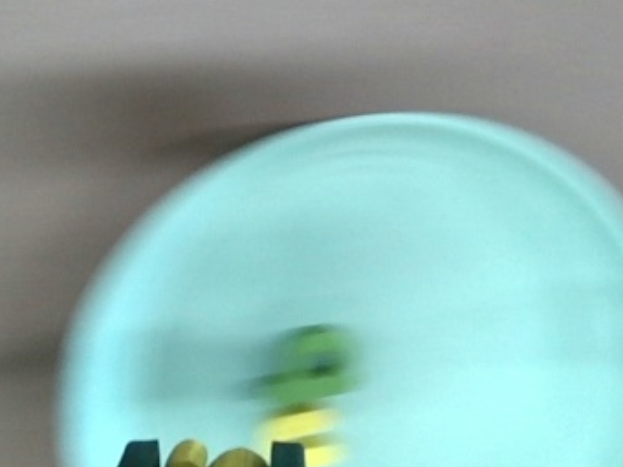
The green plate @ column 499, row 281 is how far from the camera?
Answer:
25.2 centimeters
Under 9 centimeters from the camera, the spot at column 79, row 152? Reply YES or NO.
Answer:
NO
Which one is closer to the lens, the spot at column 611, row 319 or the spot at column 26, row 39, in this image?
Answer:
the spot at column 26, row 39
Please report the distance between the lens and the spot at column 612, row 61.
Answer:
24.1 centimeters
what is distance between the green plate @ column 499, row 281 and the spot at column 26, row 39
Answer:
17.5 centimeters
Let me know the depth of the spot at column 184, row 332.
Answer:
23.7 centimeters
